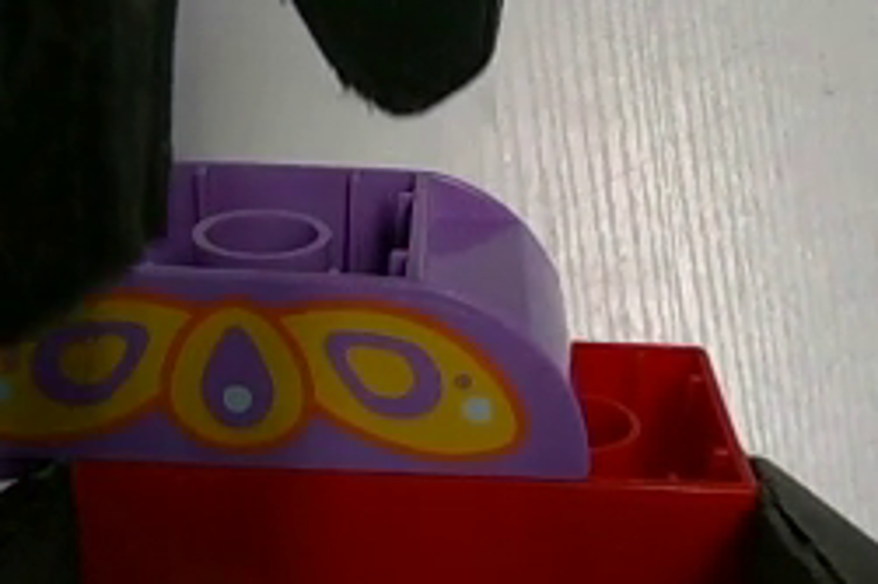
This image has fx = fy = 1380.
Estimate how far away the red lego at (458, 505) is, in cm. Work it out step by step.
Physical size ≈ 6.4 cm
Endpoints: (78, 505), (753, 505)
Size in the image = 753 − 78 = 675 px
Distance from the camera = focal length × physical size / size in the image = 1380 × 6.4 / 675 = 13.1 cm
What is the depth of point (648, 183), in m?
0.327
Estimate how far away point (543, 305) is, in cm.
13.5
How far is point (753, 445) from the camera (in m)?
0.325
